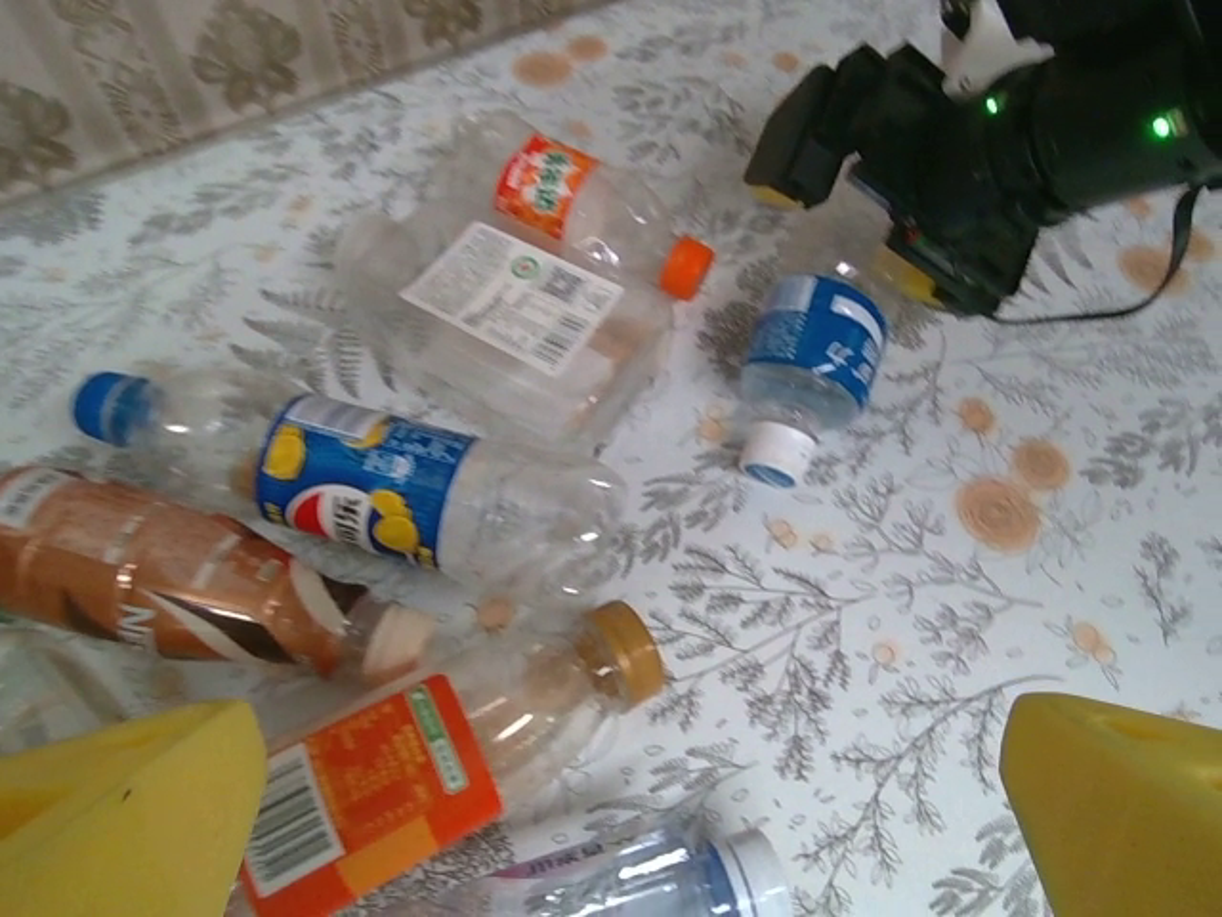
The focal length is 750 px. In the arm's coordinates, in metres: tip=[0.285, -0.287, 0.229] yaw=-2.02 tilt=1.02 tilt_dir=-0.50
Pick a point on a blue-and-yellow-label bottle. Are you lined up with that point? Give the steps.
Blue-and-yellow-label bottle: at (384, 488)
Where the gripper would land if lowered straight down: (591, 859)
Gap right in the image ≈ -0.080 m
Gap up in the image ≈ 0.121 m
Image right, in the arm's axes = (cos(yaw), sin(yaw)) = (cos(-2.02), sin(-2.02)) = (-0.434, -0.901)
Image up, in the arm's axes = (-sin(yaw), cos(yaw)) = (0.901, -0.434)
Move = gap right · image right + gap up · image up = -0.080 · (-0.434, -0.901) + 0.121 · (0.901, -0.434) = (0.144, 0.020) m
Goal = tip + move = (0.285, -0.287) + (0.144, 0.020) = (0.429, -0.267) m
Distance to move = √(0.144² + 0.020²) = 0.145 m
Lined up (within 0.02 m)? 0.145 ≥ 0.02, so no
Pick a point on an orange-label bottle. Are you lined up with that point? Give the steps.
Orange-label bottle: at (411, 765)
Where the gripper would land if lowered straight down: (591, 859)
Gap right in the image ≈ -0.058 m
Gap up in the image ≈ 0.023 m
Image right, in the arm's axes = (cos(yaw), sin(yaw)) = (cos(-2.02), sin(-2.02)) = (-0.434, -0.901)
Image up, in the arm's axes = (-sin(yaw), cos(yaw)) = (0.901, -0.434)
Move = gap right · image right + gap up · image up = -0.058 · (-0.434, -0.901) + 0.023 · (0.901, -0.434) = (0.046, 0.042) m
Goal = tip + move = (0.285, -0.287) + (0.046, 0.042) = (0.331, -0.245) m
Distance to move = √(0.046² + 0.042²) = 0.062 m
Lined up (within 0.02 m)? 0.062 ≥ 0.02, so no
